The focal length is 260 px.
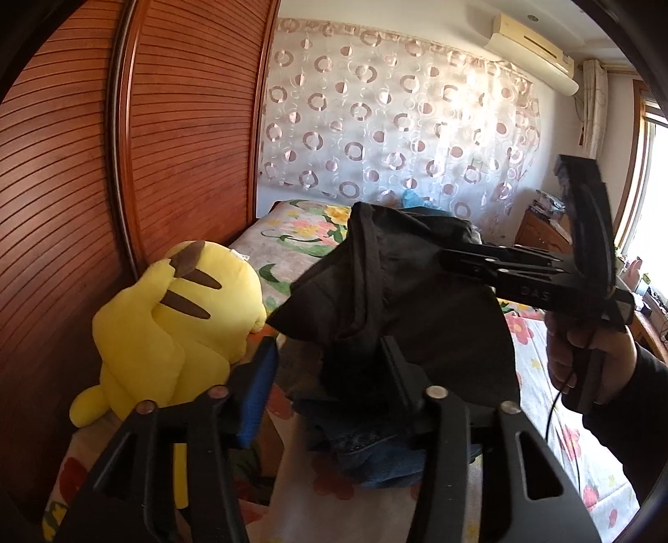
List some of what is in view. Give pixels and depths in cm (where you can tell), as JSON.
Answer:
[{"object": "wooden wardrobe", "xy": [63, 209]}, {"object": "black pants", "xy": [401, 293], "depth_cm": 15.9}, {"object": "yellow plush toy", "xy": [175, 326], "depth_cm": 33.4}]

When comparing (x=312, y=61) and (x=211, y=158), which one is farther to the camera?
(x=312, y=61)

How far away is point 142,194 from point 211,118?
339 mm

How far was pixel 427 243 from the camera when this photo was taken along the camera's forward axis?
0.218 meters

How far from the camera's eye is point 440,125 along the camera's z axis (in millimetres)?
1504

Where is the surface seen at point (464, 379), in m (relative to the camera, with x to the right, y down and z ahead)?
(0.070, 0.050, 0.112)

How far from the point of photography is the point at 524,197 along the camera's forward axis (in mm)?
1569

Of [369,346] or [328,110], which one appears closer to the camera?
[369,346]

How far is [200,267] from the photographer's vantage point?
0.392 m

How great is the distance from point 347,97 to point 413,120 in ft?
1.657

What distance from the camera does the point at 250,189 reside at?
1.043m

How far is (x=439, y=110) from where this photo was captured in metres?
1.439

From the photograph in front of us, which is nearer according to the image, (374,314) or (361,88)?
(374,314)

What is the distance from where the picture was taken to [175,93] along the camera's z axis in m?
0.409

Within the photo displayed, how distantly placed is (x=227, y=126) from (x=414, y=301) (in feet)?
2.813

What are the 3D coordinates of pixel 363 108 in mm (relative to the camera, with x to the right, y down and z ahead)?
(262, -1239, 1538)

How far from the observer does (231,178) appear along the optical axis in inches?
33.49

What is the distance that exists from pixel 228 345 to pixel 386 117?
1823 millimetres
